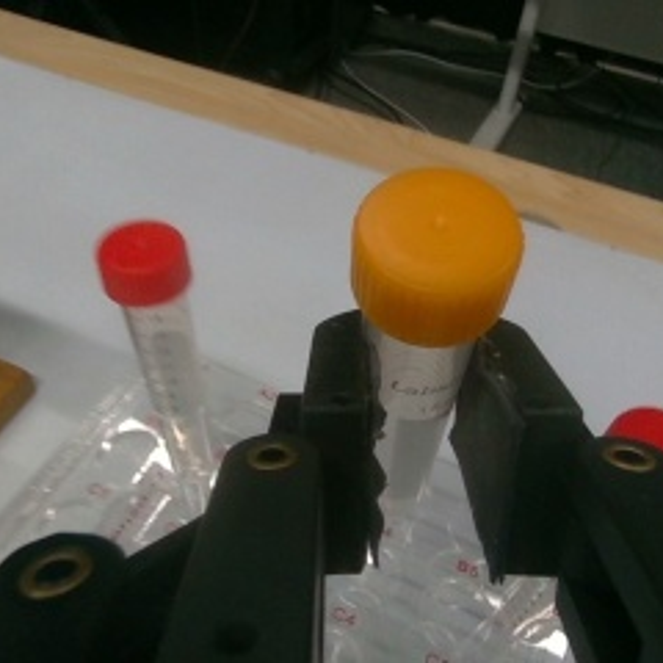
<question>Which would survive longer if the image were gradually cropped from the right: the orange-capped tube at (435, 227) or the red cap at (142, 258)?</question>
<answer>The red cap</answer>
<question>If the orange-capped tube should be pushed toward the red cap at (142, 258), do the fingers go on its left or right side in the camera image?</question>
<answer>Right</answer>
<question>Flicking between left and right images of a stereo camera here, which would appear to jump more: the red cap at (142, 258) or the orange-capped tube?</question>
<answer>The orange-capped tube</answer>
